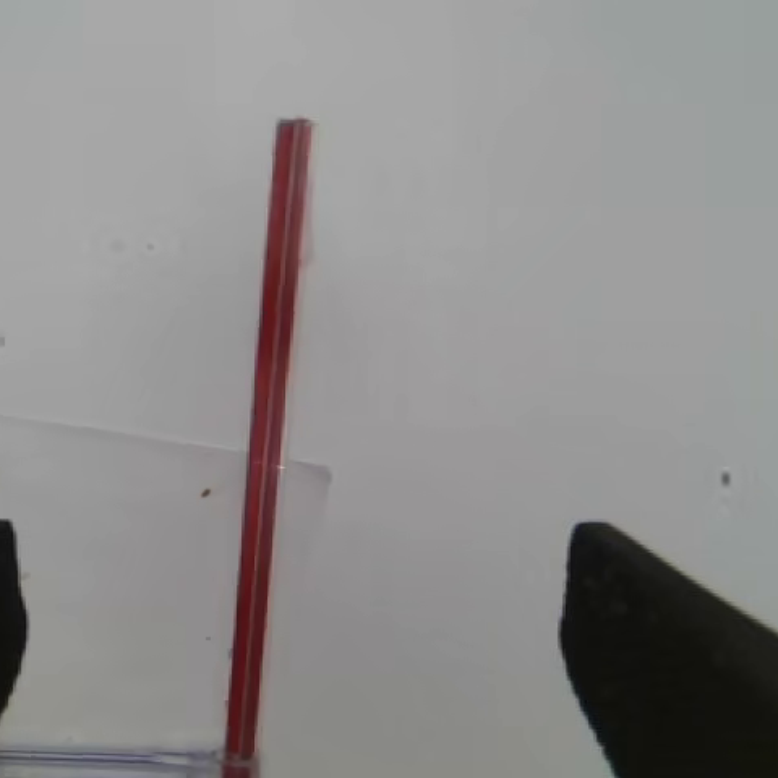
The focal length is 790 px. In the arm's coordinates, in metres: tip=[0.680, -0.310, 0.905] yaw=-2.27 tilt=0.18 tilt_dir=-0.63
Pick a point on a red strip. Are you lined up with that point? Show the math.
Red strip: pixel (271, 440)
Where the gripper would land: (295, 384)
Gap right in the picture ~ -0.008 m
Gap up in the picture ~ -0.018 m
Picture right, in the arm's axes = (cos(yaw), sin(yaw)) = (cos(-2.27), sin(-2.27)) = (-0.644, -0.765)
Picture up, in the arm's axes = (-sin(yaw), cos(yaw)) = (0.765, -0.644)
Move = gap right * picture right + gap up * picture up = -0.008 * (-0.644, -0.765) + (-0.018) * (0.765, -0.644) = (-0.009, 0.018) m
Goal = tip + move = (0.680, -0.310) + (-0.009, 0.018) = (0.671, -0.292) m
Distance to move = sqrt((-0.009)**2 + 0.018**2) = 0.02012 m
Lined up (within 0.02 m)? 0.02012 >= 0.02, so no
